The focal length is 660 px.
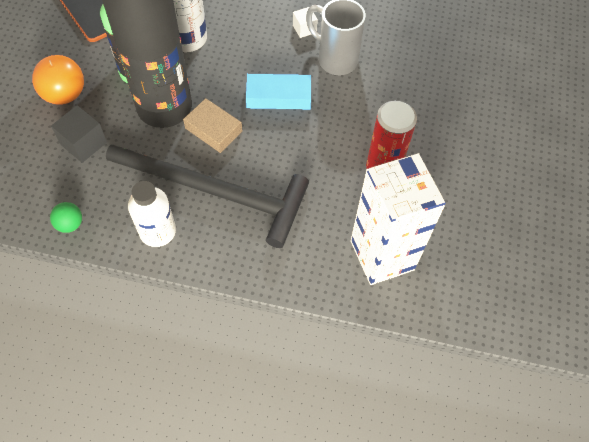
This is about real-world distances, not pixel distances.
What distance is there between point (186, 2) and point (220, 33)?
0.399 feet

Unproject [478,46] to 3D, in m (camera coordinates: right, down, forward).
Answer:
(0.310, -0.294, 1.113)

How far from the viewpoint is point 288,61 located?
1089mm

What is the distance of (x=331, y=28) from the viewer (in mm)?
992

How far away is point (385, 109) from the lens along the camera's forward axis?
88.3 centimetres

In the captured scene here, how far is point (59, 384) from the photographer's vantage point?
177.1 cm

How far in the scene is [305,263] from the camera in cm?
92.5

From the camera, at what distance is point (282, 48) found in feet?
3.615

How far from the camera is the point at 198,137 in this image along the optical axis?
3.331 ft

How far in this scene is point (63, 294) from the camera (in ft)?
6.189

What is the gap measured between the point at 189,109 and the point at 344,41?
10.29 inches

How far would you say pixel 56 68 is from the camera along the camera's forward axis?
3.234 feet

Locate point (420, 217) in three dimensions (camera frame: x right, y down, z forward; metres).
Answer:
(0.145, -0.004, 0.761)

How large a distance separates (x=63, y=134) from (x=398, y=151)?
480mm

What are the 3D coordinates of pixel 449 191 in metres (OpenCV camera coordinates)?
(0.230, -0.044, 0.983)
